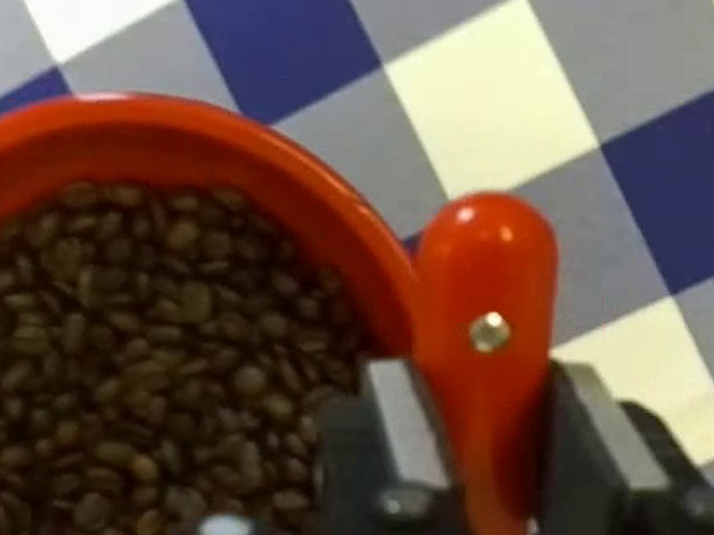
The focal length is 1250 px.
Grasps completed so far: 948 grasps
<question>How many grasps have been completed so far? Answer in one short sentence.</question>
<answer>So far, 948 grasps have been completed.</answer>
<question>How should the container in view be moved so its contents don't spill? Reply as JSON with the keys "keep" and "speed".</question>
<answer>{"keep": "level", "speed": "slow"}</answer>
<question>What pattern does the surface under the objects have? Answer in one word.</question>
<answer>Checkered</answer>
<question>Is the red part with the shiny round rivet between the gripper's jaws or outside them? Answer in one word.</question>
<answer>Between</answer>
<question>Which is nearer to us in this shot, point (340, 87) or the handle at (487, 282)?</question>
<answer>the handle at (487, 282)</answer>
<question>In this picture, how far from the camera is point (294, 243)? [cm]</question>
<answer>33.5 centimetres</answer>
